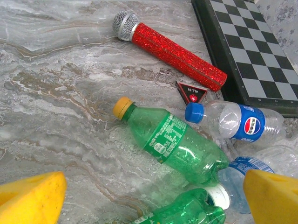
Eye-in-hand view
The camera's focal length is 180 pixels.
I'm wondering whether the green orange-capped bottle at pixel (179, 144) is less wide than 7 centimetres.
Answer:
yep
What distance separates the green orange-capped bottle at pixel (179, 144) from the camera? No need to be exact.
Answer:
22 centimetres
